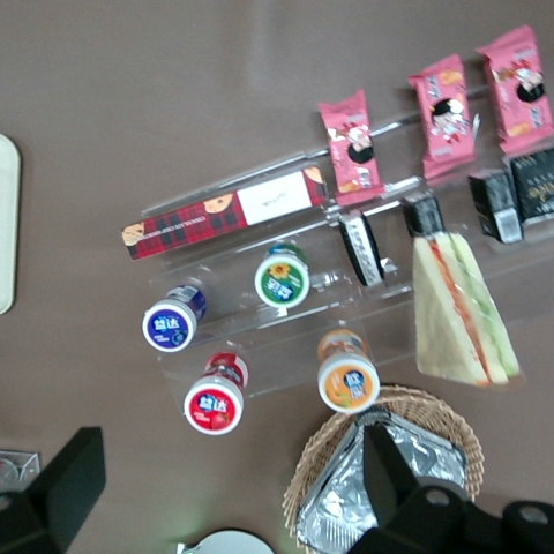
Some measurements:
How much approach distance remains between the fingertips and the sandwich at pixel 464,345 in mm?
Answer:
approximately 221 mm
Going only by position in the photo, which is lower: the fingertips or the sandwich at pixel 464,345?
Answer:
the fingertips
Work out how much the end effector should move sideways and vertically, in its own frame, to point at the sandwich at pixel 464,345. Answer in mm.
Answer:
178 mm to the right and 33 mm down
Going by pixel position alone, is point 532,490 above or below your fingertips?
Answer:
below
